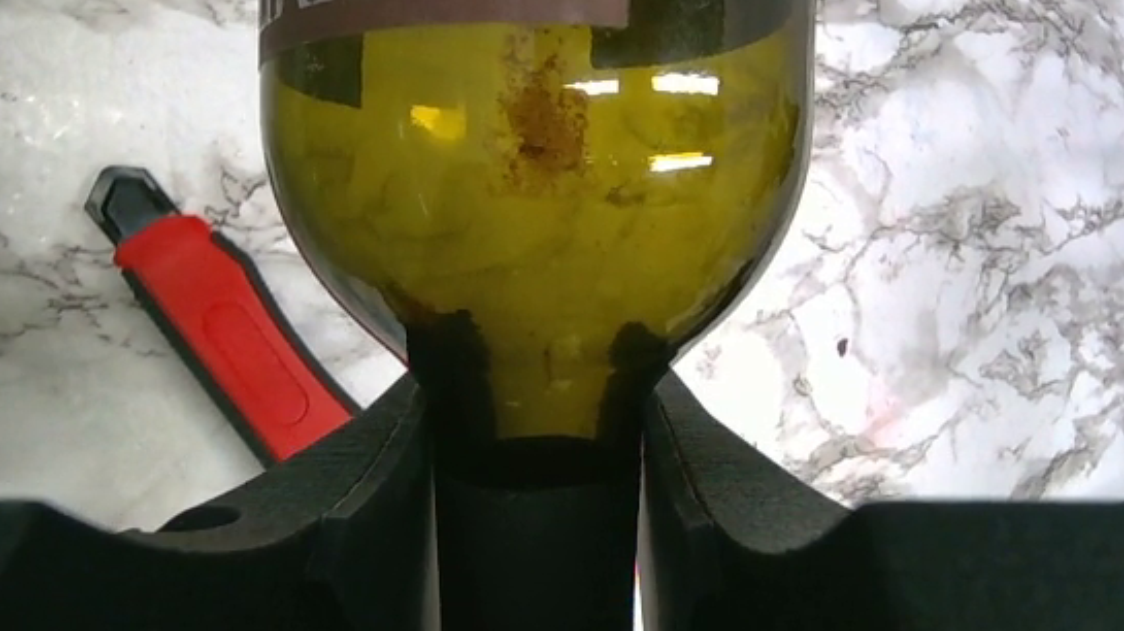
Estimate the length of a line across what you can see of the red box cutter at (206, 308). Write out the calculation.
Physical size ≈ 3.1 cm
Edges: (168, 337), (256, 272)
Size in the image = √((256 - 168)² + (337 - 272)²) = 109 px
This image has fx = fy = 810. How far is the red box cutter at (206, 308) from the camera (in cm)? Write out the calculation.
Distance from the camera = focal length · physical size / size in the image = 810 · 3.1 / 109 = 23.0 cm
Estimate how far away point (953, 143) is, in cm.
44.8
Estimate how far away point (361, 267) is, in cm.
9.3
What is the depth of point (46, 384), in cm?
23.1
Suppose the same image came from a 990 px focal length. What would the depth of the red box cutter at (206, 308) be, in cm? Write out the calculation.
Distance from the camera = focal length · physical size / size in the image = 990 · 3.1 / 109 = 28.2 cm
